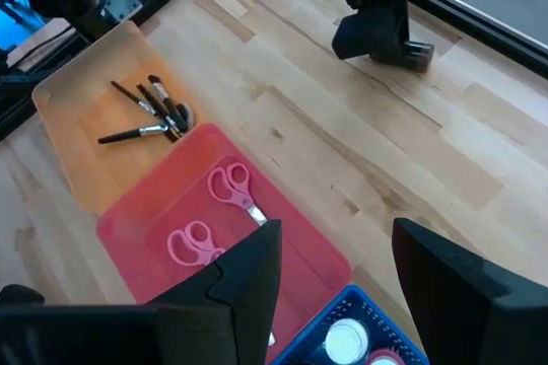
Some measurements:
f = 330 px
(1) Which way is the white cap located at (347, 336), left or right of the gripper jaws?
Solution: right
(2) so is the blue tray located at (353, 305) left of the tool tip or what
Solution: no
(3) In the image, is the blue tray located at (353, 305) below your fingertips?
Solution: yes
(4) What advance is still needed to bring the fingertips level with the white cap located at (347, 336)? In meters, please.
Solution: 0.093 m
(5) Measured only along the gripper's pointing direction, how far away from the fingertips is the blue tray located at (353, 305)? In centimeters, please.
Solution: 14.3 cm
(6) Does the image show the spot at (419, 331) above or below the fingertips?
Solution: below
